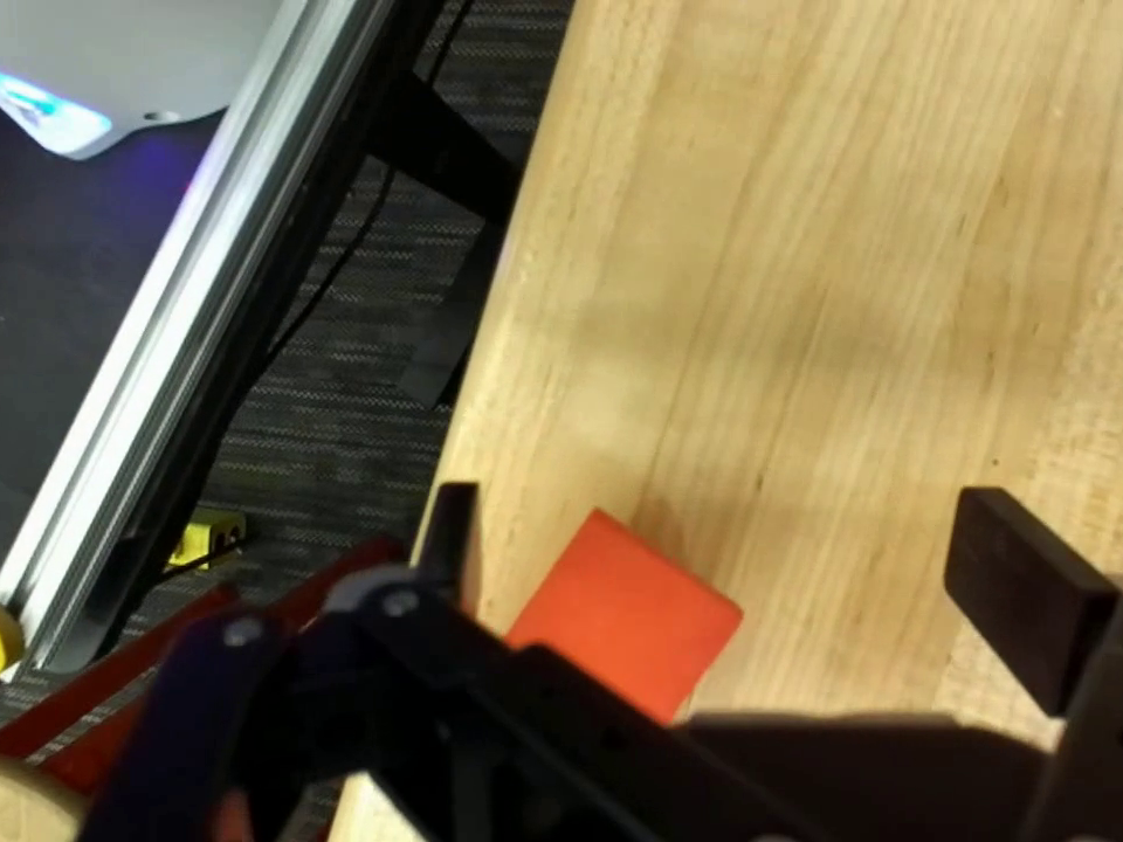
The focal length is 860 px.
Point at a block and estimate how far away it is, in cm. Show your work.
Pixel: (626, 613)
Opposite edges: (549, 572), (701, 678)
Span in pixels = √((701 − 549)² + (678 − 572)²) = 185 px
True span ≈ 3.7 cm
Depth = focal length × true span / span in pixels = 860 × 3.7 / 185 = 17.2 cm
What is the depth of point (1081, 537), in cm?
19.4
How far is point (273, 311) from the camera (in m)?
0.368
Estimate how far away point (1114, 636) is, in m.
0.105
